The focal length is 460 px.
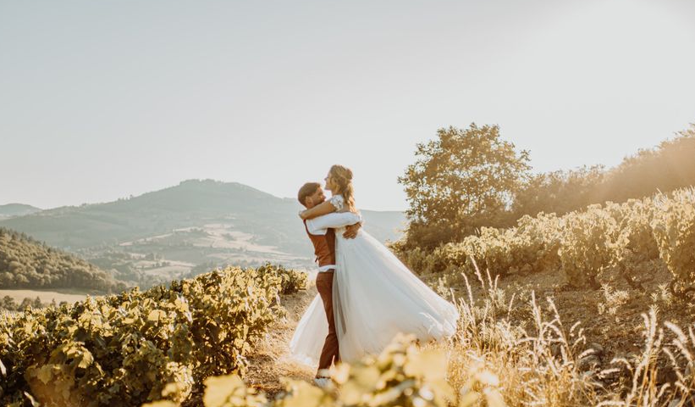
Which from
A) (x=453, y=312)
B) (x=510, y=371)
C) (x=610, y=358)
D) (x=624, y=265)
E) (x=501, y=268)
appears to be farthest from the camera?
(x=501, y=268)

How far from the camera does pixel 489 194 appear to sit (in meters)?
27.2

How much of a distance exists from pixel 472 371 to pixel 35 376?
441 cm

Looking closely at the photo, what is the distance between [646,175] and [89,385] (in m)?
29.6

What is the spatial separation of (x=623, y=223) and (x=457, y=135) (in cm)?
1831

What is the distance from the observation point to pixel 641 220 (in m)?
8.54

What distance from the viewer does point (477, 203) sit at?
26.9 m

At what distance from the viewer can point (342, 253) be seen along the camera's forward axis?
5299mm

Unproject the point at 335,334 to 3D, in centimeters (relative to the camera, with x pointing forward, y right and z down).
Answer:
(510, -13, 146)

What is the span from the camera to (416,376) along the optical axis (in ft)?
3.99

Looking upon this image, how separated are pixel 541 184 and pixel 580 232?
2208 cm

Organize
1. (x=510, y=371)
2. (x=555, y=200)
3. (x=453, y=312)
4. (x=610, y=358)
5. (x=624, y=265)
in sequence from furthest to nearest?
(x=555, y=200) > (x=624, y=265) > (x=453, y=312) > (x=610, y=358) > (x=510, y=371)

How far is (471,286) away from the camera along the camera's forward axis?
35.8 ft

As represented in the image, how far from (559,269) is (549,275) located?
598 millimetres

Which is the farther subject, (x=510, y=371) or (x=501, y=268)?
(x=501, y=268)

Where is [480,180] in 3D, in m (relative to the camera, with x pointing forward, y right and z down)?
(27.26, 7.89, -1.37)

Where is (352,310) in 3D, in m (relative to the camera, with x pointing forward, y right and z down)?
(5.22, 0.06, 1.22)

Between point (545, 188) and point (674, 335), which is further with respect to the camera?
point (545, 188)

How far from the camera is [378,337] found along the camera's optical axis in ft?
16.7

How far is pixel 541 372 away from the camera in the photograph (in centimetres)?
343

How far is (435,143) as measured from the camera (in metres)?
28.0

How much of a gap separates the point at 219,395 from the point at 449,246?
1548 centimetres

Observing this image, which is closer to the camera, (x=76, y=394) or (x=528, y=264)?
(x=76, y=394)
